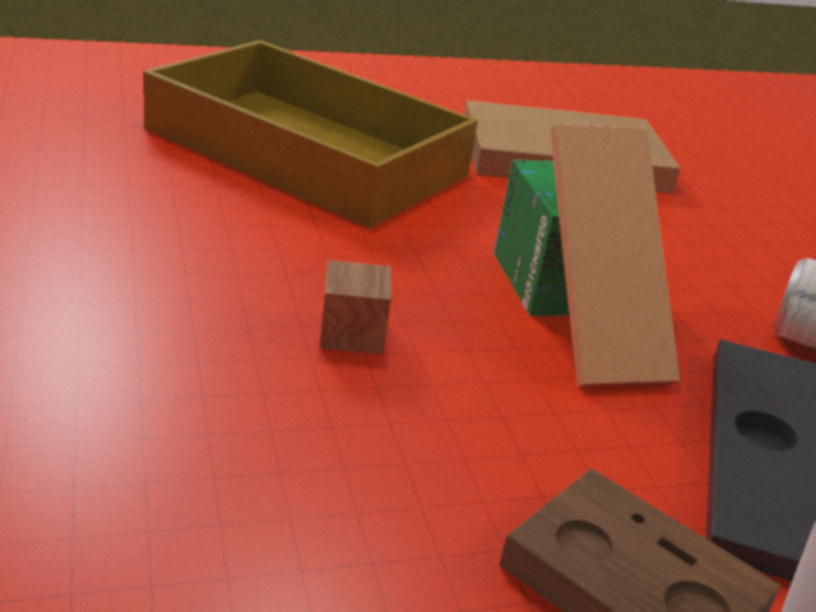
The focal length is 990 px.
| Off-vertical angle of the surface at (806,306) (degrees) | 20° |
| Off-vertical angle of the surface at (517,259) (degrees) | 0° |
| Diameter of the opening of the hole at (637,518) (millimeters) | 7 millimeters |
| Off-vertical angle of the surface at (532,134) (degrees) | 90° |
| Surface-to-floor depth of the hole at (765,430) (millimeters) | 11 millimeters |
